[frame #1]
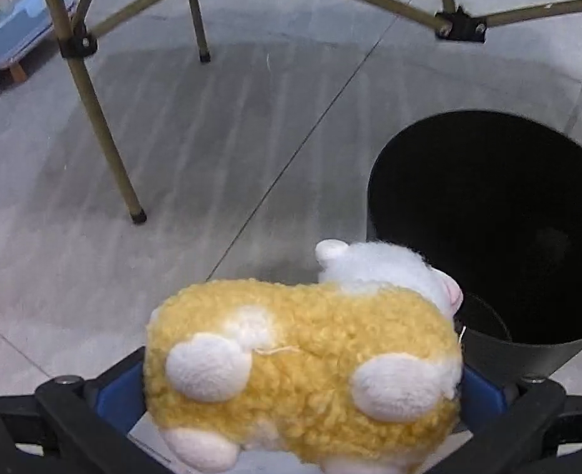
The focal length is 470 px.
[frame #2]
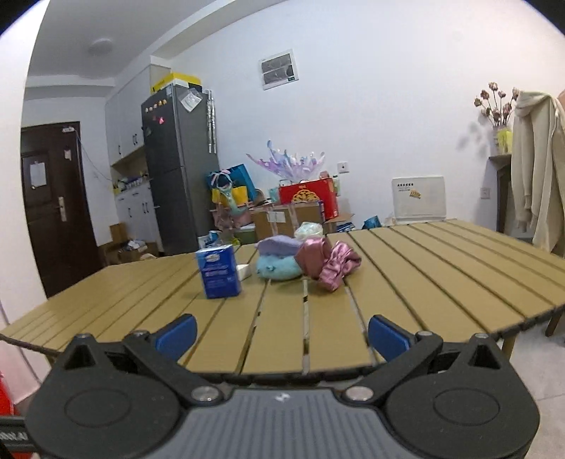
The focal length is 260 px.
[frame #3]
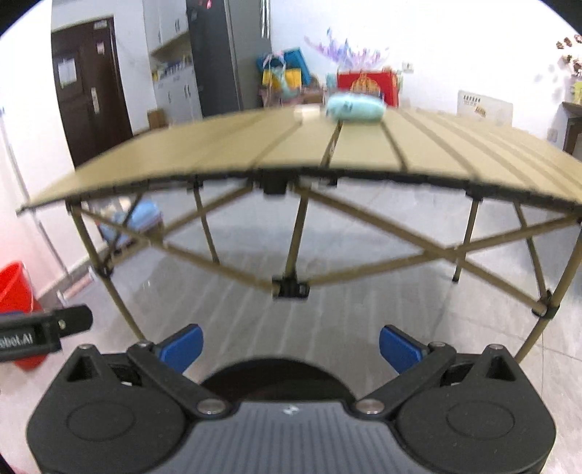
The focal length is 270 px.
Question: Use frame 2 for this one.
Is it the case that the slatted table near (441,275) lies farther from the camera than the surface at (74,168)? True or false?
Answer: False

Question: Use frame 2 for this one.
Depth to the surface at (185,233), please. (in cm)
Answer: That's 233.0 centimetres.

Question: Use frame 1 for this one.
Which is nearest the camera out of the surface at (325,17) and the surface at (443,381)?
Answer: Looks like the surface at (443,381).

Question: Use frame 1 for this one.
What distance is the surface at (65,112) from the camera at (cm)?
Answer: Looks like 88.6 centimetres.

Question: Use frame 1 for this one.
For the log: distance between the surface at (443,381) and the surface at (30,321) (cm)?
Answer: 65.0 centimetres

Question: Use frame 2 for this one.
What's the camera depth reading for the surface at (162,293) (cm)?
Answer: Close to 45.7 centimetres.

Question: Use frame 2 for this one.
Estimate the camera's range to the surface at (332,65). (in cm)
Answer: I'd say 181.8 centimetres.

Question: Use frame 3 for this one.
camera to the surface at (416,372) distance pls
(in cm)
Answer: About 7.0 centimetres.

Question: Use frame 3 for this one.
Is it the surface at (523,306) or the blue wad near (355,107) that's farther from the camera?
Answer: It would be the surface at (523,306).

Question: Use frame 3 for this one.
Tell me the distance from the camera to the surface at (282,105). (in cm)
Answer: Approximately 199.1 centimetres.

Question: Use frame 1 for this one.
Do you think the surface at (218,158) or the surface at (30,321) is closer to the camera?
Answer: The surface at (30,321) is closer.

